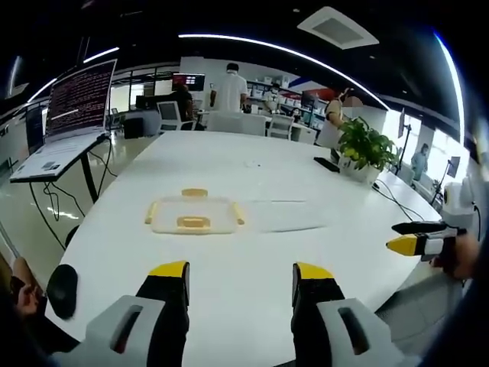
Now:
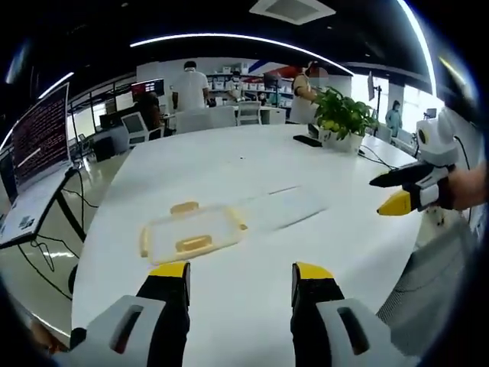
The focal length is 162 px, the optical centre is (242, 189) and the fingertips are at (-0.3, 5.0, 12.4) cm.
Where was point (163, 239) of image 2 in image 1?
[168, 214]
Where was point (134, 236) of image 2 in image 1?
[143, 206]
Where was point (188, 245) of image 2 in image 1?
[187, 222]
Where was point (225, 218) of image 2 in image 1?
[227, 210]
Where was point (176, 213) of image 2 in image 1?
[185, 196]
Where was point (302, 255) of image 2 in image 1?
[299, 258]
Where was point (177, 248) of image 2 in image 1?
[178, 223]
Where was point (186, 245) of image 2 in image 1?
[185, 222]
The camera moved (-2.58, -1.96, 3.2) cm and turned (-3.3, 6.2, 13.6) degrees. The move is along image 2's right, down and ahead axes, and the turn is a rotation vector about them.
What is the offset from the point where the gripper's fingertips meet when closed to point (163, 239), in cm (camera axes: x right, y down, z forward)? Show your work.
In image 1: (168, 214)
Lens distortion: too large to triangulate
Estimated depth: about 26.7 cm
Right of the camera: about -14.9 cm
Down from the camera: about 9.3 cm
From the fingertips = (right, down, depth) - fingertips = (-14.9, 9.3, 26.7) - (-0.3, 5.0, 12.4) = (-14.6, 4.3, 14.3) cm
Between the fingers? no
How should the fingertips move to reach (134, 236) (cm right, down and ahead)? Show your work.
In image 1: (143, 206)
Lens distortion: too large to triangulate
Estimated depth: about 26.4 cm
Right of the camera: about -22.0 cm
Down from the camera: about 9.6 cm
From the fingertips = (right, down, depth) - fingertips = (-22.0, 9.6, 26.4) - (-0.3, 5.0, 12.4) = (-21.7, 4.6, 14.0) cm
Between the fingers? no
